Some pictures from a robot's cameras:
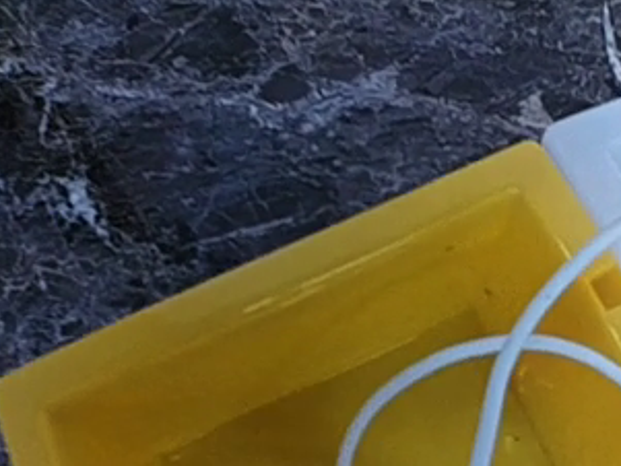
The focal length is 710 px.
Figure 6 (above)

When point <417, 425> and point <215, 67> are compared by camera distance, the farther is point <215, 67>.
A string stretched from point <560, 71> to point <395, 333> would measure 4.8 inches.
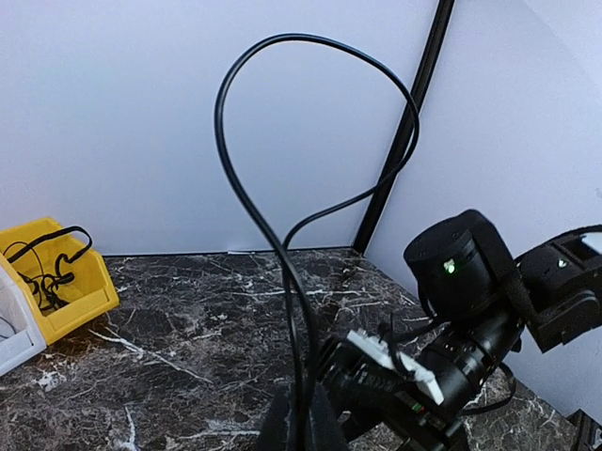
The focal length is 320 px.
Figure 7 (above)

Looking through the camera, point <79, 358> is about 11.6 inches away.
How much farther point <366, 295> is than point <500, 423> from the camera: 10.6 inches.
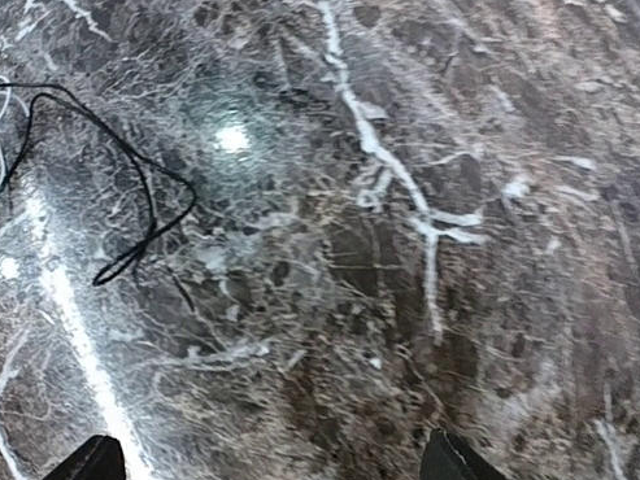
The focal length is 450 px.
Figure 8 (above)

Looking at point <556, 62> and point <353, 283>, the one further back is point <556, 62>.
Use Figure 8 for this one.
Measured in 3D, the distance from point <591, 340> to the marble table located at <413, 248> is 3.7 inches.
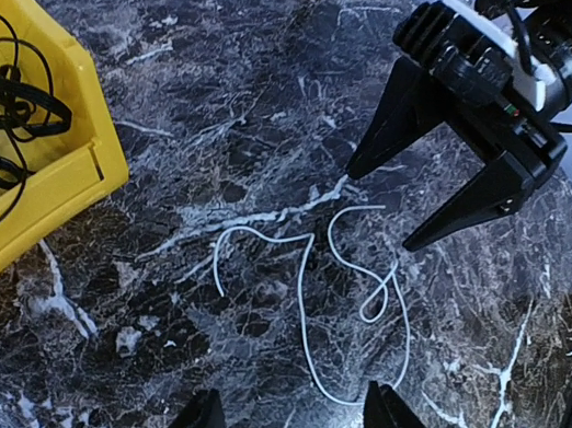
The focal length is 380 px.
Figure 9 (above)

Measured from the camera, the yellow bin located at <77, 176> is 6.3 inches away.
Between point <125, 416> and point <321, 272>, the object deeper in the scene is point <321, 272>.
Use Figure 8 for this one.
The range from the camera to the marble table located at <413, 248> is 7.2 inches.
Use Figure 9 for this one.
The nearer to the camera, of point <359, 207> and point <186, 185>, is point <186, 185>.
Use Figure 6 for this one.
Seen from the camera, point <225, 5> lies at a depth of 10.2 inches.
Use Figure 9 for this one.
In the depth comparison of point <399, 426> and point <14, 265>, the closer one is point <399, 426>.
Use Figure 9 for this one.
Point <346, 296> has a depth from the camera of 9.4 inches.
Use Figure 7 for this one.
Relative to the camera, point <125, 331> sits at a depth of 14.3 inches.
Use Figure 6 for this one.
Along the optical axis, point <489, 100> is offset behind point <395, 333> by 2.1 inches.
